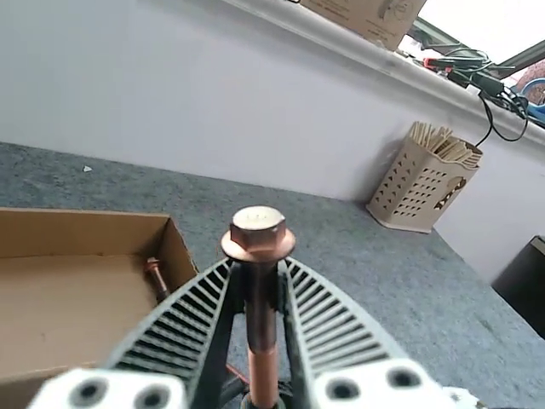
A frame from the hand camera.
(1) the perforated beige holder at (421, 185) how wide
Use inches. No need to be exact. Number only.
Solution: 5
(2) The cardboard box at (77, 291) is how far from the camera, in inches? No need to be exact. Number only.
Solution: 13
